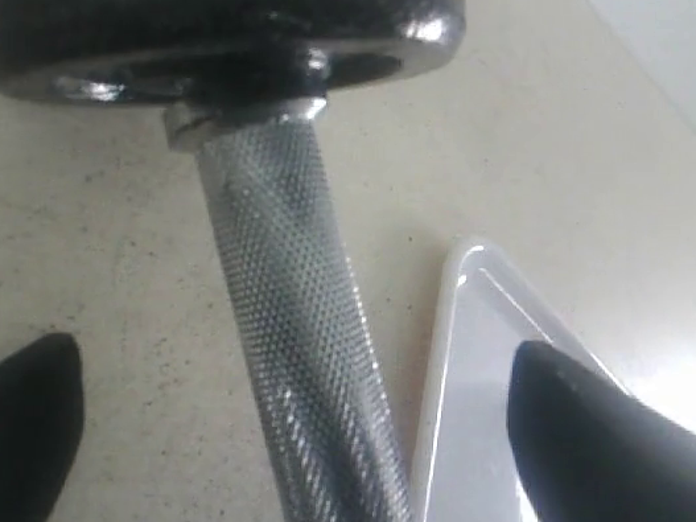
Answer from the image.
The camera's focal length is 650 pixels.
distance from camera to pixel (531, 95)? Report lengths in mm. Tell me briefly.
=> Close to 382 mm.
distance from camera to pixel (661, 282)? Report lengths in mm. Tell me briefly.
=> Close to 487 mm.
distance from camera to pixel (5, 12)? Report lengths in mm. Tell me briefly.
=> Close to 91 mm.
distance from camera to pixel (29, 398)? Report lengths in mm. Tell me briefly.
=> Close to 93 mm.
